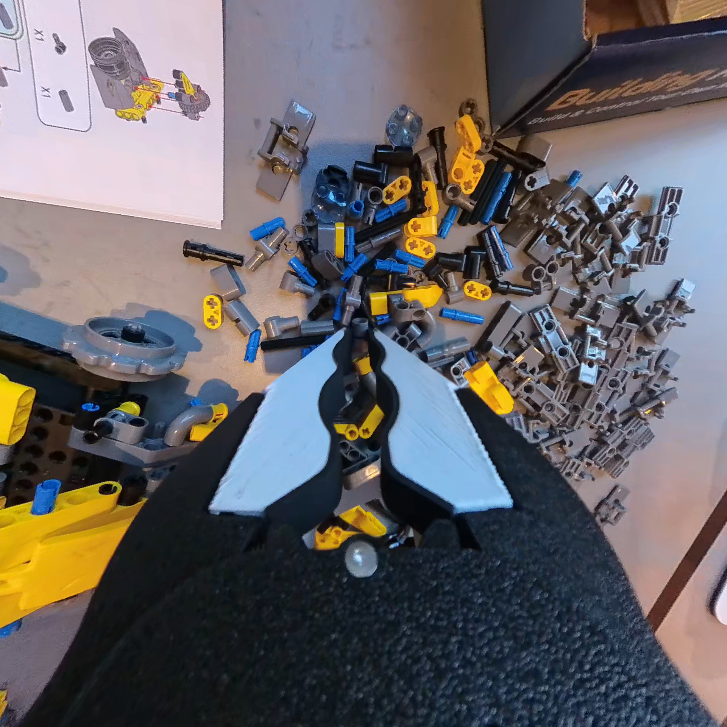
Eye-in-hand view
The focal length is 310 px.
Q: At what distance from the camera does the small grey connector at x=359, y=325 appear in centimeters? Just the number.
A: 14.4
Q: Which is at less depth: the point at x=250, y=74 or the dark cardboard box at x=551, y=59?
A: dark cardboard box at x=551, y=59
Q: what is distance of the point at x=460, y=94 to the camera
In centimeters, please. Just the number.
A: 13.8
